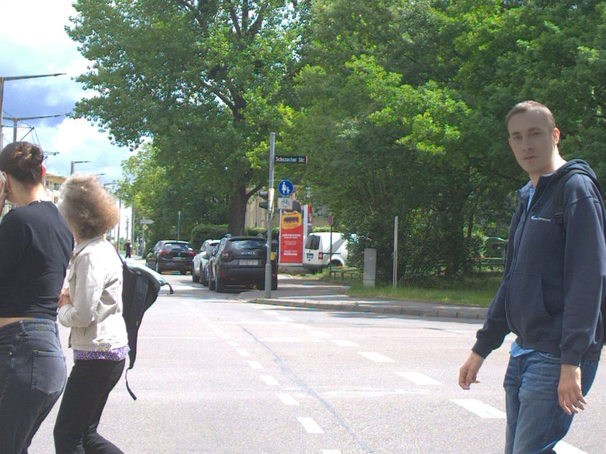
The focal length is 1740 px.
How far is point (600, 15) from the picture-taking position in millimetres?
35759

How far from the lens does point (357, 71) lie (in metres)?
52.5

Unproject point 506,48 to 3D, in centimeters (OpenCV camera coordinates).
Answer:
(506, -442, 4336)

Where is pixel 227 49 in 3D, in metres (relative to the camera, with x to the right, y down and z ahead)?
(-3.48, -8.10, 79.59)

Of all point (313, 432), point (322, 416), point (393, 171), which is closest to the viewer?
point (313, 432)

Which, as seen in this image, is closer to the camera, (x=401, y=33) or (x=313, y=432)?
(x=313, y=432)

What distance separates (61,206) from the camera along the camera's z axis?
6480mm

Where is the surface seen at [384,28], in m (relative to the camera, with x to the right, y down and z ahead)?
(2.31, -5.62, 49.60)

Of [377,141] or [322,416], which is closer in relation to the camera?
[322,416]

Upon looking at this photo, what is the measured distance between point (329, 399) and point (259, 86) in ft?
211

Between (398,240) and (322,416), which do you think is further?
(398,240)

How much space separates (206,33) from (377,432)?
6784 cm

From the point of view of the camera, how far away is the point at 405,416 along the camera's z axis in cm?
1387

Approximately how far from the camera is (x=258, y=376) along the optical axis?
17511mm

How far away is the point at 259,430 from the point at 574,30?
30169 millimetres

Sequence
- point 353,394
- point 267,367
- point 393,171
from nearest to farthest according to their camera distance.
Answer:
point 353,394 < point 267,367 < point 393,171

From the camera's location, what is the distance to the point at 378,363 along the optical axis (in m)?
19.4

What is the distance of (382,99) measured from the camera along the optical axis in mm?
48239

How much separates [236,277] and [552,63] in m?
13.4

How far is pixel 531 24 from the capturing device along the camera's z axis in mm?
42868

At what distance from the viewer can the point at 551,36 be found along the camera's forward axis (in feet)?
140

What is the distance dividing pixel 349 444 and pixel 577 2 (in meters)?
34.0

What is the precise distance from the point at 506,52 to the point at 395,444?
32.2 metres
